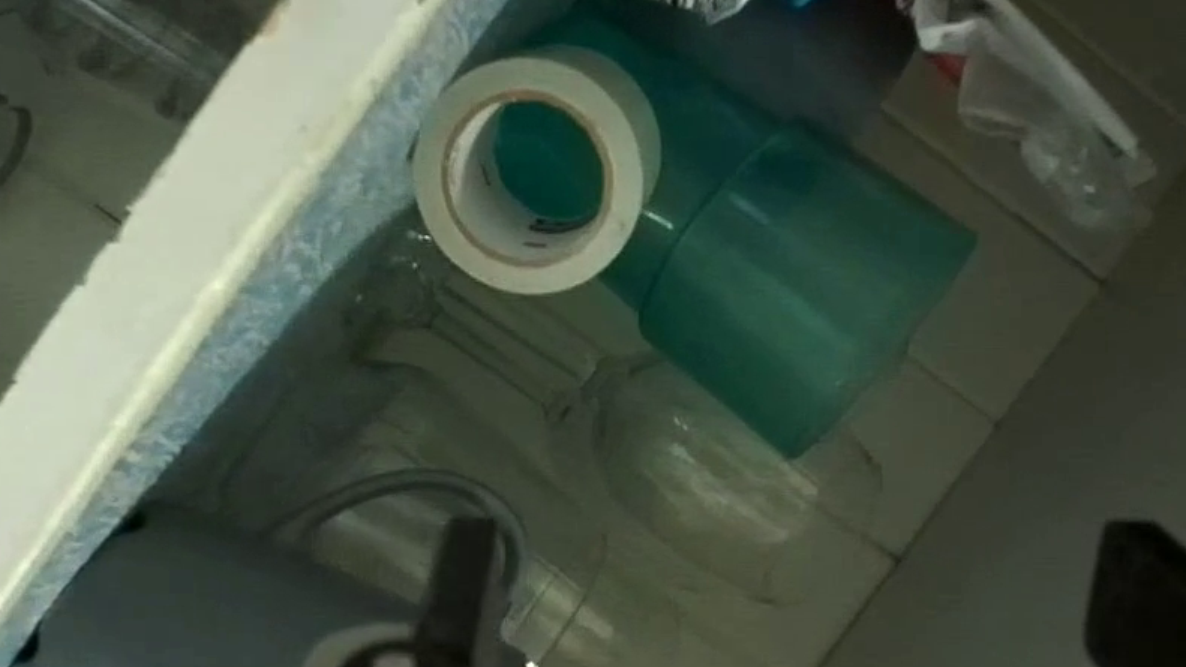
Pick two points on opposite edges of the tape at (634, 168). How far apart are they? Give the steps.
Physical size ≈ 5.6 cm
Opposite edges: (507, 58), (573, 288)
Size in pixels = √((573 − 507)² + (288 − 58)²) = 239 px
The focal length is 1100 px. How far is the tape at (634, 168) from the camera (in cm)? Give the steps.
Distance from the camera = focal length × physical size / size in pixels = 1100 × 5.6 / 239 = 25.8 cm
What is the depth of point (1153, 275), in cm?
49.8
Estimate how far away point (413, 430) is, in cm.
36.4
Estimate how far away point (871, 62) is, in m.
0.35
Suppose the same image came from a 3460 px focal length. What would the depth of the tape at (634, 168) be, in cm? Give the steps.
Distance from the camera = focal length × physical size / size in pixels = 3460 × 5.6 / 239 = 81.1 cm
